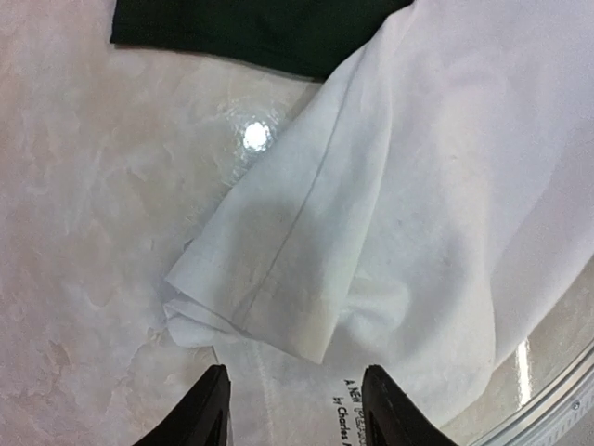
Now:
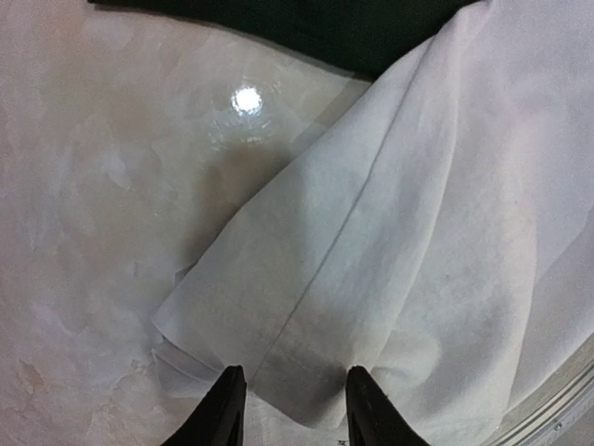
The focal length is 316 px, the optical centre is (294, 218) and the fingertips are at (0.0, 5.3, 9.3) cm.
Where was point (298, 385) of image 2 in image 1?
[281, 318]
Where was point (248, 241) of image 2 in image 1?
[239, 209]
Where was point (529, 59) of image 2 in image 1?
[460, 44]
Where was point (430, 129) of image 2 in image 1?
[370, 109]
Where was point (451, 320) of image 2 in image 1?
[413, 262]
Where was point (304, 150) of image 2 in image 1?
[277, 139]
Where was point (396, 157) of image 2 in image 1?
[346, 133]
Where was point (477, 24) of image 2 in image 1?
[405, 24]
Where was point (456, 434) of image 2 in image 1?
[446, 386]
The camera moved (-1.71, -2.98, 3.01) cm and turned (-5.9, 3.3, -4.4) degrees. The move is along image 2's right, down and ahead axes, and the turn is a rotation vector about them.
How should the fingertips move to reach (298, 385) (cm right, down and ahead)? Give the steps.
Same point in image 1: (281, 318)
Lens distortion: too large to triangulate
Estimated depth ~ 9.9 cm
Right of the camera ~ 0.1 cm
Down from the camera ~ 5.8 cm
Offset = (right, down, depth) - fingertips = (0.1, 5.8, 9.9) - (0.0, 5.3, 9.3) = (0.1, 0.5, 0.6) cm
Between the fingers? yes
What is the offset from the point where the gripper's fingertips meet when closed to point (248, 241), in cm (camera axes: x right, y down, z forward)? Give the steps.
Same point in image 1: (239, 209)
Lens distortion: small
With the camera's turn undone = (239, 209) rotated by (5.9, -3.3, 4.4) degrees = (222, 171)
Parallax in y = 171 - 241 = -70 px
Pixels from centre = 171 - 218 = -47 px
Depth = (focal length * move down - pixels from centre * move ahead) / parallax = (316 * (-2.98) - (-47) * 3.01) / (-70) = (-941.68 - (-141.47)) / (-70) = -800.21 / (-70) = 11.4 cm
Right of the camera = (x - centre x) * depth / focal length = (248 - 294) * 11.4 / 316 = -1.7 cm
Down from the camera = (y - centre y) * depth / focal length = (241 - 218) * 11.4 / 316 = 0.8 cm
Offset = (right, down, depth) - fingertips = (-1.7, 0.8, 11.4) - (0.0, 5.3, 9.3) = (-1.7, -4.5, 2.1) cm
Between the fingers? no
